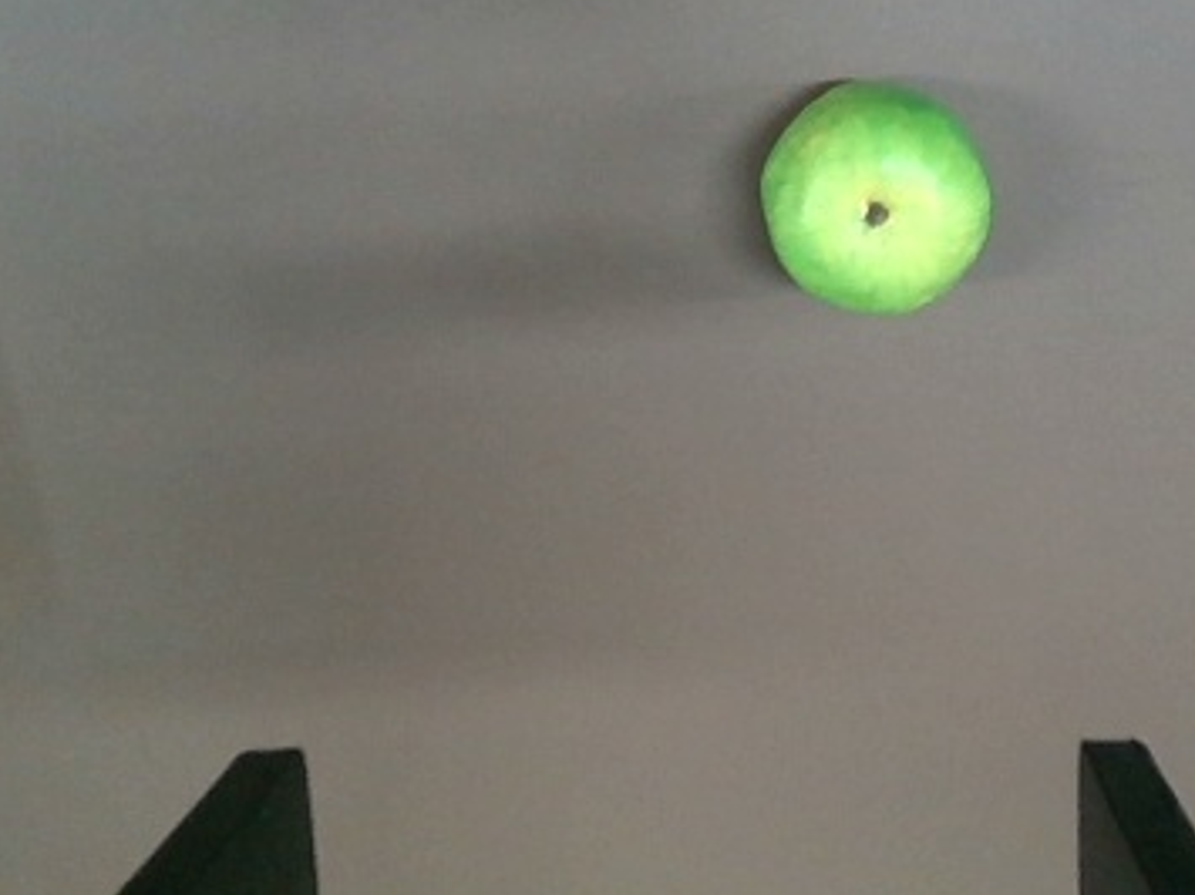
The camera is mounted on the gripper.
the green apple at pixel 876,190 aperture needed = 8 centimetres.
